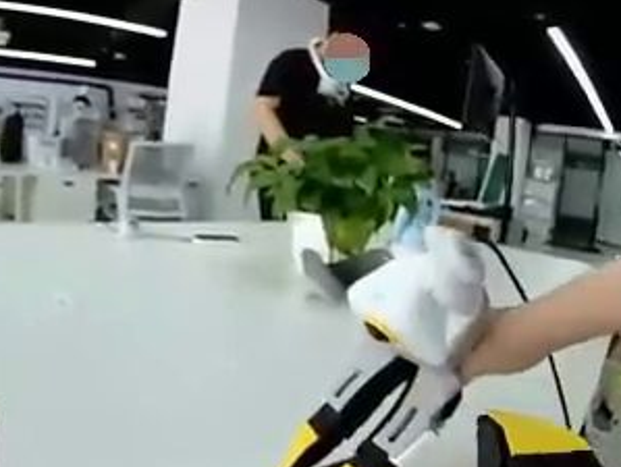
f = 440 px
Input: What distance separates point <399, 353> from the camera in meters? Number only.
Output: 0.30
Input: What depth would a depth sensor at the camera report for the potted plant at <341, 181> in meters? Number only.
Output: 0.78
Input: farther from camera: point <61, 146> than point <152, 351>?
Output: Yes.
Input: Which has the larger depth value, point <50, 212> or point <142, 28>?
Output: point <142, 28>
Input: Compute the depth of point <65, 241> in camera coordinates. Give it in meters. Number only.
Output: 0.86
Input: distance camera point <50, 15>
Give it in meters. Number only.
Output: 4.01
